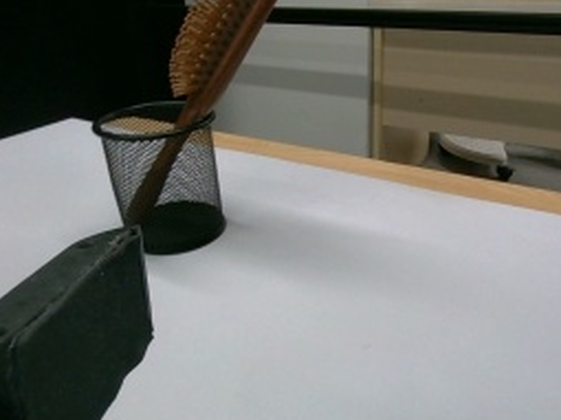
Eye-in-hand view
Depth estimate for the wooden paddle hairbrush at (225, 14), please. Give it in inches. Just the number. 12.8
